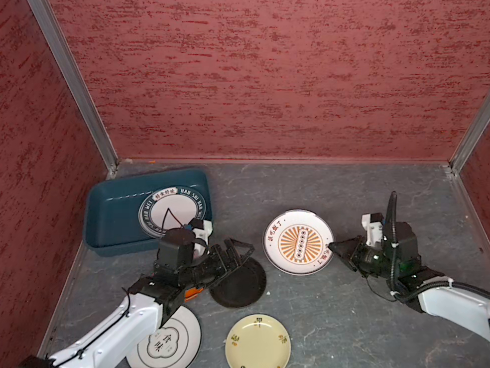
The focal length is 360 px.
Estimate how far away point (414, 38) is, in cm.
94.5
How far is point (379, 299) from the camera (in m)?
0.93
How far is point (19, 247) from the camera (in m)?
0.82
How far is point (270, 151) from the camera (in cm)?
125.2
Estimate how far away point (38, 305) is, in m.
0.88
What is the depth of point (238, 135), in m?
1.20
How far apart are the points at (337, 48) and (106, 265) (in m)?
0.86
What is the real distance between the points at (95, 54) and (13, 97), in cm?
26.8
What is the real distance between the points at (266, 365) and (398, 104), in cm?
82.5
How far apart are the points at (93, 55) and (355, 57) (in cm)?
71.6
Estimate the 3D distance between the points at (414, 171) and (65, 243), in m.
1.11
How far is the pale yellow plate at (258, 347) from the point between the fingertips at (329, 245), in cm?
29.5
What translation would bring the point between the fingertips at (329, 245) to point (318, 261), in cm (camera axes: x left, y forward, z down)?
3.0, -1.7, 3.7
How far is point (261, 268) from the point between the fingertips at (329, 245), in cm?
20.1
